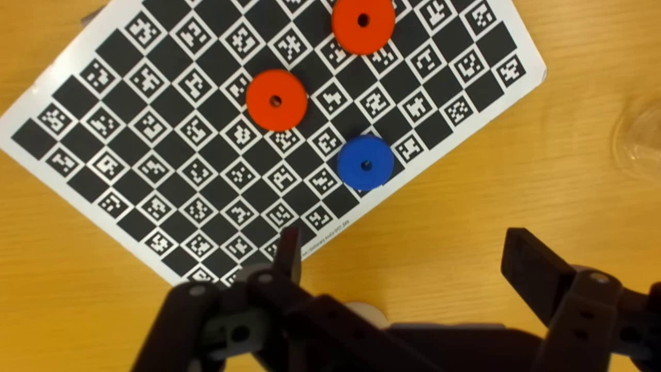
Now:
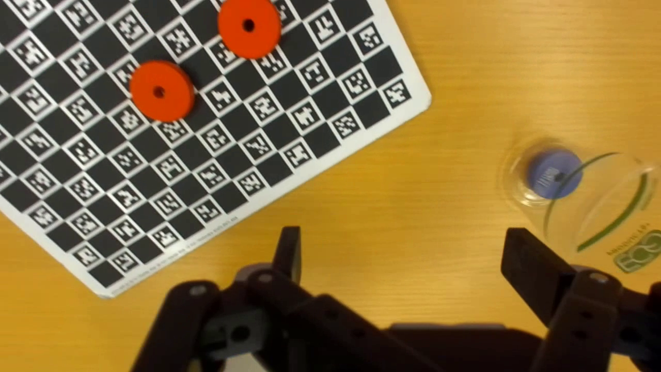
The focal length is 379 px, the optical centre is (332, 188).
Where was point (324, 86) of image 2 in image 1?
[435, 73]
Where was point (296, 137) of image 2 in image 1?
[408, 130]
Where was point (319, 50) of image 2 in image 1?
[430, 37]
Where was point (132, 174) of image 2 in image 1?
[245, 189]
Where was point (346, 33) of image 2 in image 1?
[458, 14]
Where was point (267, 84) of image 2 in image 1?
[378, 79]
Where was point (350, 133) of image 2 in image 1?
[463, 118]
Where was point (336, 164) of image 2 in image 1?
[448, 152]
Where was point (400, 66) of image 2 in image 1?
[514, 41]
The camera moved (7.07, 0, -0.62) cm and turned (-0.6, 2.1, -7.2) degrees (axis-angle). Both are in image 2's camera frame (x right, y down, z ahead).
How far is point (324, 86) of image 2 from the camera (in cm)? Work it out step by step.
In image 1: (435, 73)
Lens distortion: small
Corrected for the turn = (435, 73) rotated by (0.6, -2.1, 7.2) degrees = (434, 83)
Shift in x = 434 − 324 = 110 px
Pixels from centre = 434 − 332 = 102 px
Depth = (focal length × move right − pixels from centre × move ahead) / shift = (379 × 7.07 − 102 × (-0.62)) / 110 = (2679.53 − (-63.24)) / 110 = 2742.77 / 110 = 24.9 cm
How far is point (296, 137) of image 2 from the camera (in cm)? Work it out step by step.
In image 1: (408, 130)
Lens distortion: small
Corrected for the turn = (408, 130) rotated by (0.6, -2.1, 7.2) degrees = (401, 135)
Shift in x = 401 − 296 = 105 px
Pixels from centre = 401 − 332 = 69 px
Depth = (focal length × move right − pixels from centre × move ahead) / shift = (379 × 7.07 − 69 × (-0.62)) / 105 = (2679.53 − (-42.78)) / 105 = 2722.31 / 105 = 25.9 cm
